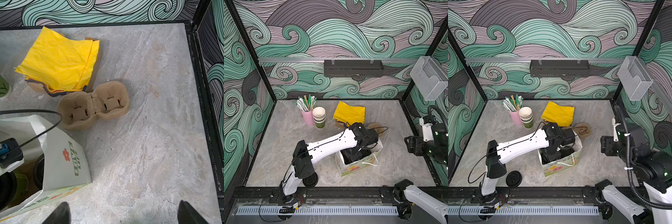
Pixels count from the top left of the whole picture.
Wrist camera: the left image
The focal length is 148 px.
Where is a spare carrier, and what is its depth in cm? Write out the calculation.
Position in the image: (96, 105)
Opposite edges: (62, 115), (128, 95)
Span in pixels = sqrt((128 - 62)^2 + (115 - 95)^2) = 69 px
True span: about 21.2 cm
Depth = focal length * true span / span in pixels = 148 * 21.2 / 69 = 45.5 cm
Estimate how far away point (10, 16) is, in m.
0.634
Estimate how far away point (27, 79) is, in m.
0.478
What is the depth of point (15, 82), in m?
0.546
